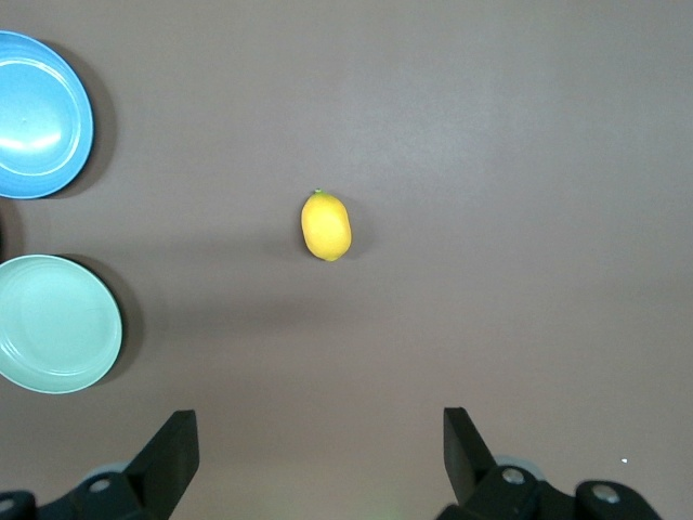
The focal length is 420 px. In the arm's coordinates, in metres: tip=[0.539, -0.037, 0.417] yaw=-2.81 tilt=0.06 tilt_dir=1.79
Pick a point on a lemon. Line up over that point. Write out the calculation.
Lemon: pixel (326, 226)
Going straight down, the gripper lands at: (339, 256)
Gap right in the picture ≈ -0.015 m
Gap up in the picture ≈ 0.040 m
Picture right, in the arm's axes = (cos(yaw), sin(yaw)) = (cos(-2.81), sin(-2.81)) = (-0.946, -0.326)
Picture up, in the arm's axes = (-sin(yaw), cos(yaw)) = (0.326, -0.946)
Move = gap right × picture right + gap up × picture up = -0.015 × (-0.946, -0.326) + 0.040 × (0.326, -0.946) = (0.027, -0.033) m
Target = tip + move = (0.539, -0.037) + (0.027, -0.033) = (0.566, -0.070) m
Distance to move = √(0.027² + (-0.033)²) = 0.043 m
Lined up to begin with (within 0.02 m)? 0.043 ≥ 0.02, so no
